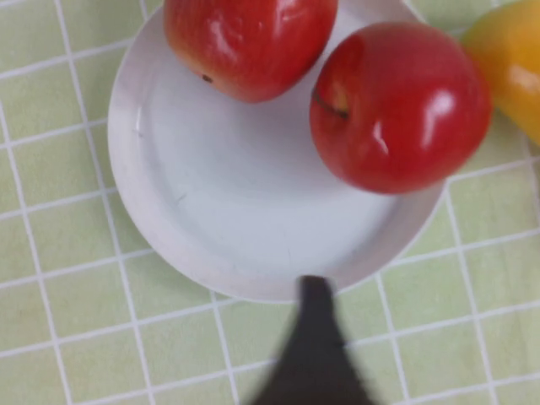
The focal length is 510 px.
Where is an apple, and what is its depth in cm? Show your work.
Position in the image: (251, 48)
Edges: (174, 51), (322, 51)
Apparent size = 322 - 174 = 148 px
Real size ≈ 6.9 cm
Depth = focal length × real size / apparent size = 510 × 6.9 / 148 = 23.8 cm
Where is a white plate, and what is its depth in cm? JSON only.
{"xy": [228, 189], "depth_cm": 29.5}
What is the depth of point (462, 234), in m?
0.29
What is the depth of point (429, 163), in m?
0.22
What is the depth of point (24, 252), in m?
0.30
